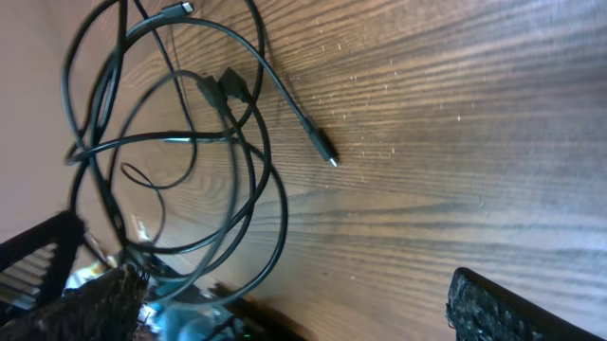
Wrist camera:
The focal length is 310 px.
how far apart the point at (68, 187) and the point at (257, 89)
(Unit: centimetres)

Approx. 66.6 centimeters

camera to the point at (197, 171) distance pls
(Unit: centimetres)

Approx. 40.6 centimeters

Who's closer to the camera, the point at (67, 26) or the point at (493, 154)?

The point at (493, 154)

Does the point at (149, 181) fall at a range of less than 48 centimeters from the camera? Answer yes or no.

No

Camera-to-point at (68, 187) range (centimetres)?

Approx. 69.1 centimeters

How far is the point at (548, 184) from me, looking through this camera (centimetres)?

Approx. 13.4 centimeters

